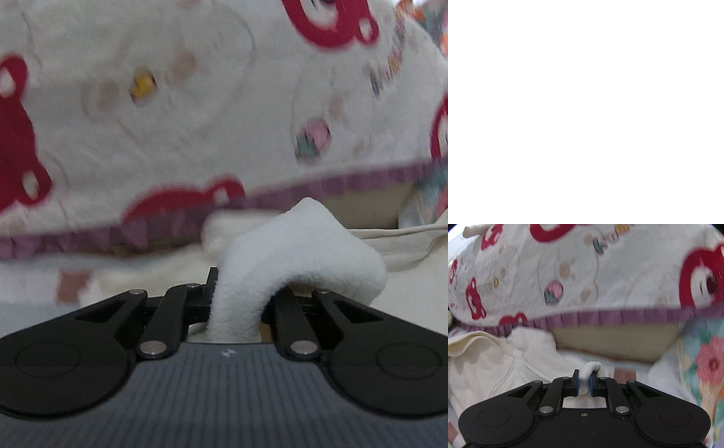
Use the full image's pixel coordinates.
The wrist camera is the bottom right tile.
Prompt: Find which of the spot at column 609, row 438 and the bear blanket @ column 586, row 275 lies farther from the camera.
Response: the bear blanket @ column 586, row 275

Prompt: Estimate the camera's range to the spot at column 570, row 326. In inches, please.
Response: 15.5 in

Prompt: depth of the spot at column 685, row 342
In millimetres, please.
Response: 291 mm

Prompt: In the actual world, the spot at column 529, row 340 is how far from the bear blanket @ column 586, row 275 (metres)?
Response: 0.270 m

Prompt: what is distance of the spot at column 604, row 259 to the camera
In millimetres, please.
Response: 272 mm

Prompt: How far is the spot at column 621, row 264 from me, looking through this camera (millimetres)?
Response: 264 mm

